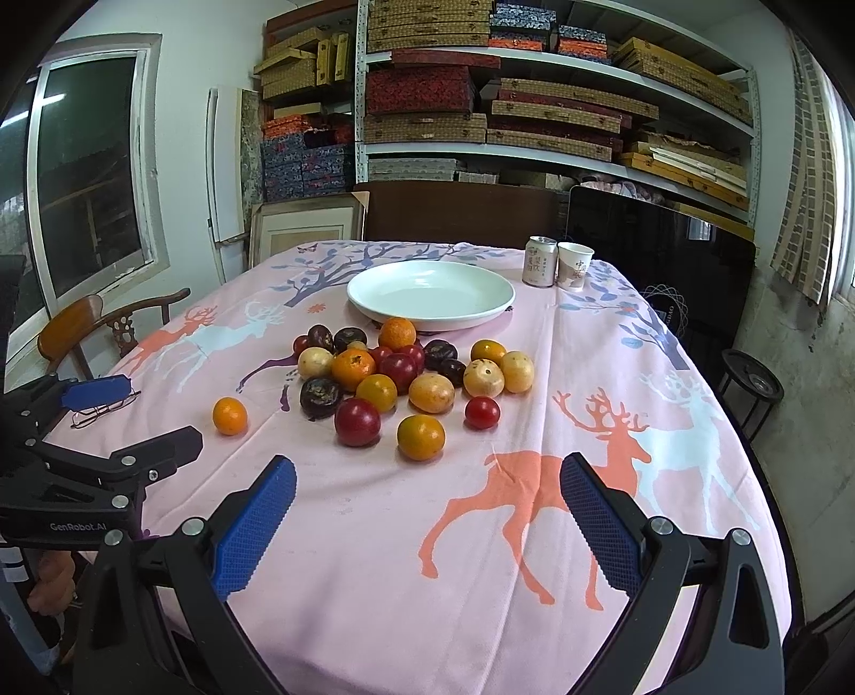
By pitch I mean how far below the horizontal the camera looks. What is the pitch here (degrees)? 30
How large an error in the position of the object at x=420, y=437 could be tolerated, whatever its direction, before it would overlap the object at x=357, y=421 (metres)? 0.019
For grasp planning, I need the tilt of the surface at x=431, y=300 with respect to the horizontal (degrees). 1
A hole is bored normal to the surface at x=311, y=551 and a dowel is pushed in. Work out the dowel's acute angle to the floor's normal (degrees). 0
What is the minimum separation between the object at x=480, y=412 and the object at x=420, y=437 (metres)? 0.038
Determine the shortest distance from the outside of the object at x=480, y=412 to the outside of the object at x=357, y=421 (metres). 0.077
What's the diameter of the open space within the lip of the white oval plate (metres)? 0.243
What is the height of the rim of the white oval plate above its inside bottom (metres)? 0.029
